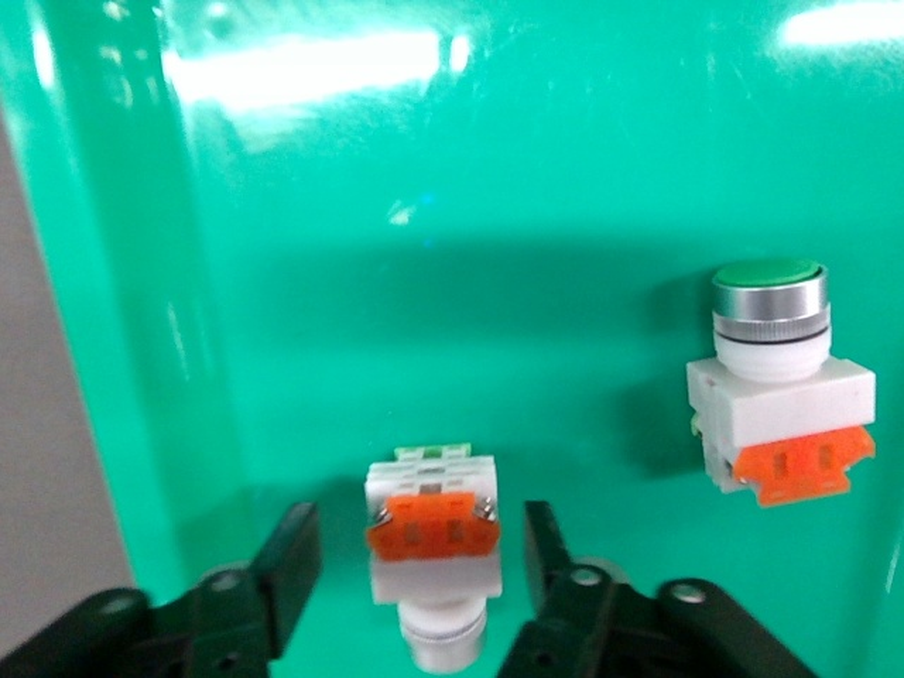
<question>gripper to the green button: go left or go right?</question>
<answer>right</answer>
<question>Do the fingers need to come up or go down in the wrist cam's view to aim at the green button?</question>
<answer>up</answer>
